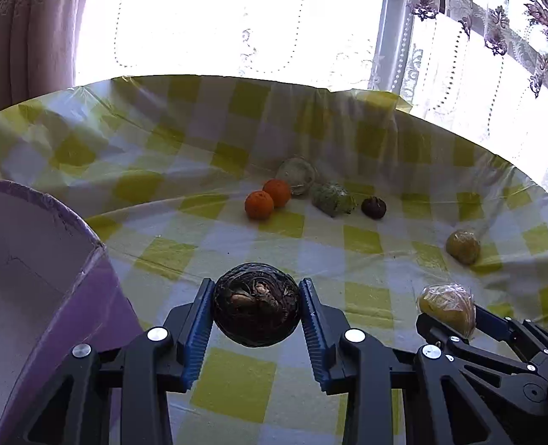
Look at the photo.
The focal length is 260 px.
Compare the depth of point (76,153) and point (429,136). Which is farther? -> point (429,136)
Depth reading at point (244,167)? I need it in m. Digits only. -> 0.426
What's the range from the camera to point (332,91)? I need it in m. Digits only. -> 0.379
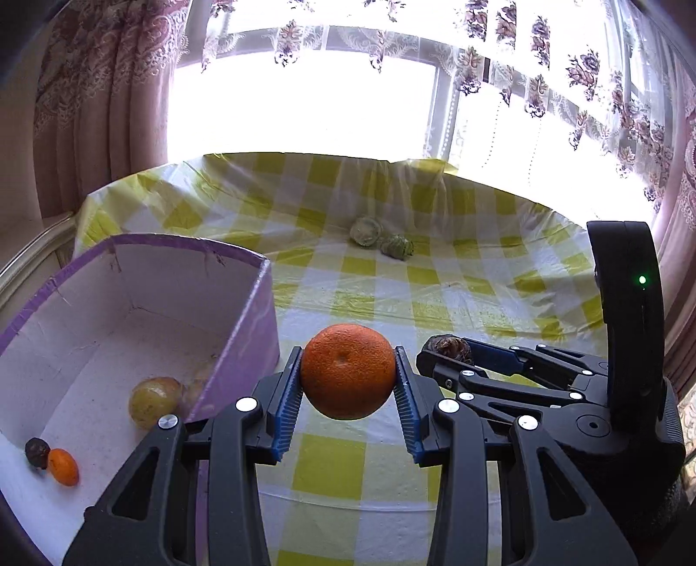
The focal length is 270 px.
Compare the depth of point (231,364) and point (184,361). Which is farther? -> point (184,361)
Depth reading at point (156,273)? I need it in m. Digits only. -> 0.260
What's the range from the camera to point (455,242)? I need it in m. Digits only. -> 0.554
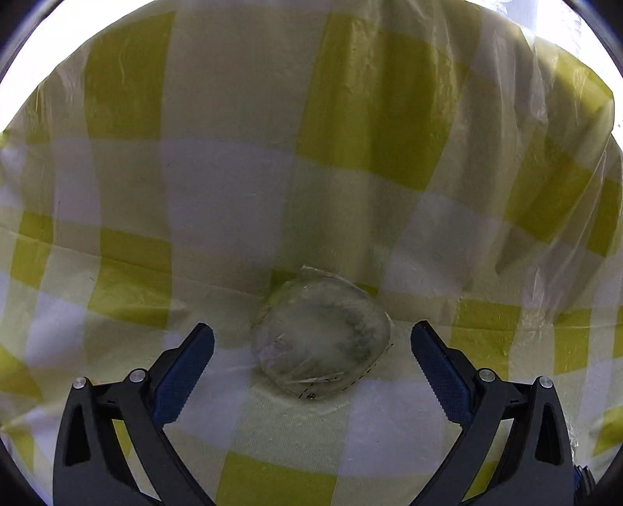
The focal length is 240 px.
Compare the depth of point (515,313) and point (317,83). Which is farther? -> point (515,313)
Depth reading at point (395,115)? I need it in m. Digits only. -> 0.068
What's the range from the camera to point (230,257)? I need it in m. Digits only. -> 0.112
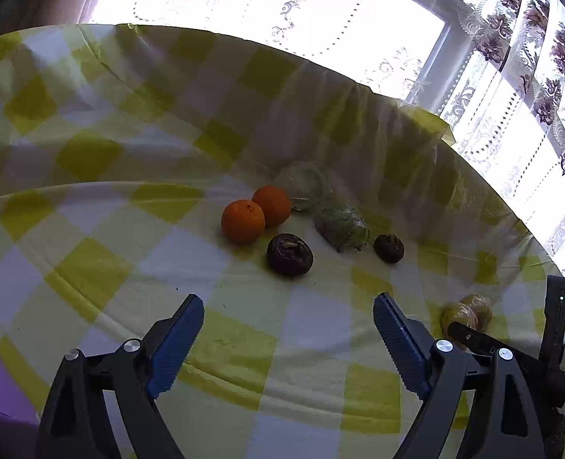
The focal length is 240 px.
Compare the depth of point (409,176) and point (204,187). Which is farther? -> point (409,176)
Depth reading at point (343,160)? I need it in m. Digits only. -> 0.294
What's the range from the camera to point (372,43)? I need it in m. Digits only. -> 0.300
